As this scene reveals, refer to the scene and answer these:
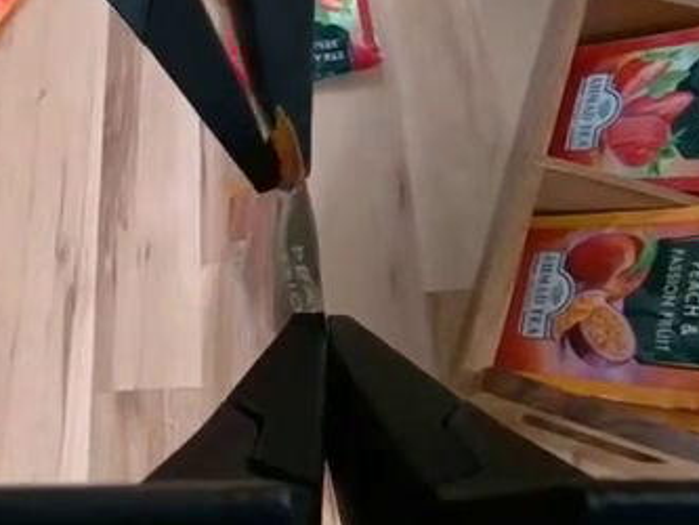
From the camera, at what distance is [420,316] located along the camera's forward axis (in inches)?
10.55

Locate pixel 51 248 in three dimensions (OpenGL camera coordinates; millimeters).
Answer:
(-126, 6, -275)

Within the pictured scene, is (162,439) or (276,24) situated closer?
(276,24)

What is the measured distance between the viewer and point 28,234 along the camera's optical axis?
0.28 meters

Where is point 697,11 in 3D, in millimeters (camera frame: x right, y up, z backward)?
(121, 88, -249)

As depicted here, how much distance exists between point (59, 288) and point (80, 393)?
0.04 meters

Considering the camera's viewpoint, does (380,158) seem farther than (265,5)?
Yes

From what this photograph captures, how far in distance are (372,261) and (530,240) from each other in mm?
59

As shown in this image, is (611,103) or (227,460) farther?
(611,103)

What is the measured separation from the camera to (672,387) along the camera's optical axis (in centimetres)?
20.7

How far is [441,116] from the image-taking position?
29.3 cm

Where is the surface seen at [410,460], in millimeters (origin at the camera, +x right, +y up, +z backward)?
(5, -18, -65)

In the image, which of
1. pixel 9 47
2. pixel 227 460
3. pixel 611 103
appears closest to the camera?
pixel 227 460

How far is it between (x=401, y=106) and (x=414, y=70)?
0.02 meters

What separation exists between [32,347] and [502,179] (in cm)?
20.1

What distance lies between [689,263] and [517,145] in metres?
0.09

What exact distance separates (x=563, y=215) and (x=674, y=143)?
0.04m

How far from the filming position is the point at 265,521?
0.04 meters

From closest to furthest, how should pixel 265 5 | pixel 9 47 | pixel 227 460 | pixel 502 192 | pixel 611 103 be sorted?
1. pixel 227 460
2. pixel 265 5
3. pixel 611 103
4. pixel 502 192
5. pixel 9 47

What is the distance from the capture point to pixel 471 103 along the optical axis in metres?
0.29

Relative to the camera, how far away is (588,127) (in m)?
0.26

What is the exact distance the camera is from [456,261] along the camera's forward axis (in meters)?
0.28

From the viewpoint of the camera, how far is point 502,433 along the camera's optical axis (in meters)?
0.07
